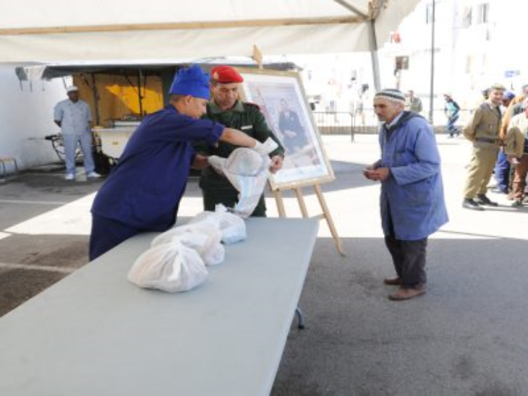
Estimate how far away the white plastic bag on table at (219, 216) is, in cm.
232.6
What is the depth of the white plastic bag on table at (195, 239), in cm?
197.3
